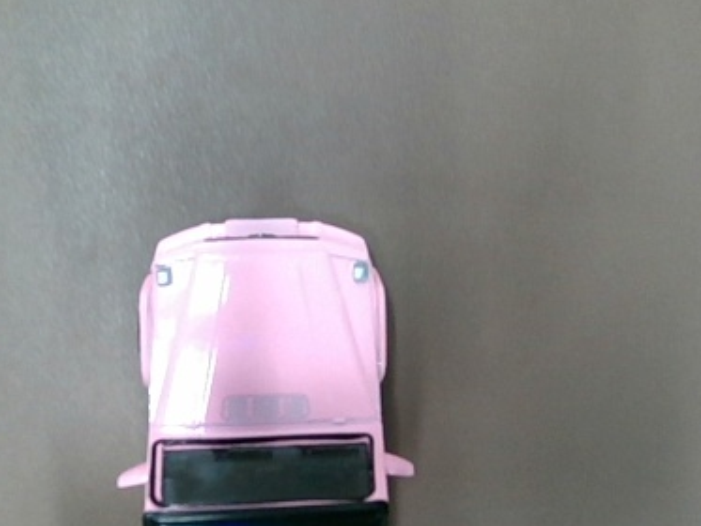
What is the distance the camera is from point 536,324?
0.18 m

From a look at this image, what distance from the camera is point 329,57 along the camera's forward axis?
172mm

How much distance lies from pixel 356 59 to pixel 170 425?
0.09 meters

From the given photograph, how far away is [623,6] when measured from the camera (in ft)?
0.58

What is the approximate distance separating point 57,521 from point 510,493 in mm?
110

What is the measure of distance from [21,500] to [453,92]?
0.14m

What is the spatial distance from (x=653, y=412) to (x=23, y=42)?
0.17 m

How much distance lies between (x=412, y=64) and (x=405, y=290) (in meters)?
0.05

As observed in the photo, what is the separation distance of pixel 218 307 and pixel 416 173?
0.06m

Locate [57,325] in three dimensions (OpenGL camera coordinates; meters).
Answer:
(-0.069, -0.015, -0.168)

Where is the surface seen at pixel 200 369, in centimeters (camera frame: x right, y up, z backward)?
(-2.8, -2.0, -13.4)

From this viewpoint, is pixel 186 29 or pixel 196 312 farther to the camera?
pixel 186 29

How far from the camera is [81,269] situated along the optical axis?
0.17 meters

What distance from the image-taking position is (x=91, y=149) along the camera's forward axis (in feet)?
0.55

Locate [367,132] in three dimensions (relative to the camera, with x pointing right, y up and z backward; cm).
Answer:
(0.4, 3.0, -17.3)

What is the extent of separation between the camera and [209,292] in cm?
13.8

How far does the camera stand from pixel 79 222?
0.550ft

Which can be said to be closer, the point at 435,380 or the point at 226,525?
the point at 226,525

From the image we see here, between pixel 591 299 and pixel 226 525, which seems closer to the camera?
pixel 226 525

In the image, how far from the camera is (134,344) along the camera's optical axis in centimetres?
16.9

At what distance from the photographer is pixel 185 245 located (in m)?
0.14
